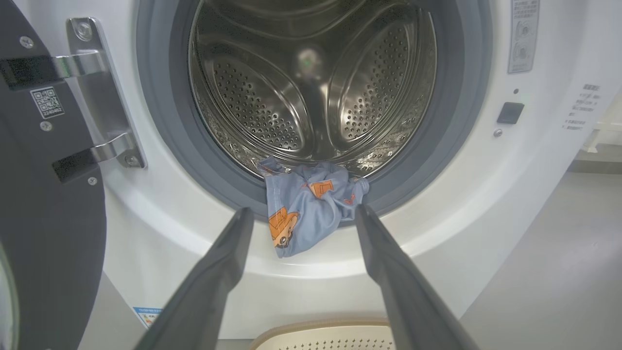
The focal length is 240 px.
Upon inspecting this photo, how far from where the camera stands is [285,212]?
29.8 centimetres

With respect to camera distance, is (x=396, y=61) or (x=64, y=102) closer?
(x=64, y=102)

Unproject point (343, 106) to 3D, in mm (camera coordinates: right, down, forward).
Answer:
(79, -197, 576)

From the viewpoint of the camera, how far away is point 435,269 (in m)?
0.351

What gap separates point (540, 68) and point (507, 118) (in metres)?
0.052

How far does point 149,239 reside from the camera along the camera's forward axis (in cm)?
29.7

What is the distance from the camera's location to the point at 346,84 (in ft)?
1.809

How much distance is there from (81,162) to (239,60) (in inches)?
16.30

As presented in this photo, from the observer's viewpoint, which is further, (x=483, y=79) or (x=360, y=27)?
(x=360, y=27)

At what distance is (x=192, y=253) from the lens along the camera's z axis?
1.025 feet

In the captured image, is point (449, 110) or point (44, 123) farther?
point (449, 110)

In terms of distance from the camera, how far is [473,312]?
0.539 metres

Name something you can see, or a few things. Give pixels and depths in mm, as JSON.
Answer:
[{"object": "grey rubber gasket", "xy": [181, 144], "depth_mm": 249}, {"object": "perforated steel drum", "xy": [311, 97], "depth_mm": 560}]

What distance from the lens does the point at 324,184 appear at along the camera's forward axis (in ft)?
1.060

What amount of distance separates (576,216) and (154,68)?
4.378 ft

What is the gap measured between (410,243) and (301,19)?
0.473 meters

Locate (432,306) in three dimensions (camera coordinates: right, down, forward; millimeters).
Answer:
(31, 30, 60)

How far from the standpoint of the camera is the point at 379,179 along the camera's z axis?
1.050 ft
